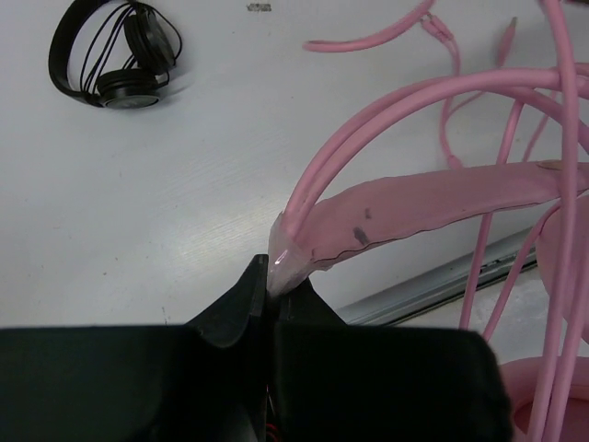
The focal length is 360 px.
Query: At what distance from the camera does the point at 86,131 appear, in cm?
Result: 47.6 centimetres
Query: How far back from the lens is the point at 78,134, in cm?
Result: 47.7 centimetres
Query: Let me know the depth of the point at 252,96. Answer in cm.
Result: 45.4 centimetres
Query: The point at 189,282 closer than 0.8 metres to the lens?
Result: yes
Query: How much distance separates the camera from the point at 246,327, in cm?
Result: 7.8 centimetres
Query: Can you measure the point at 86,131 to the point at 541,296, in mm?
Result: 603 millimetres
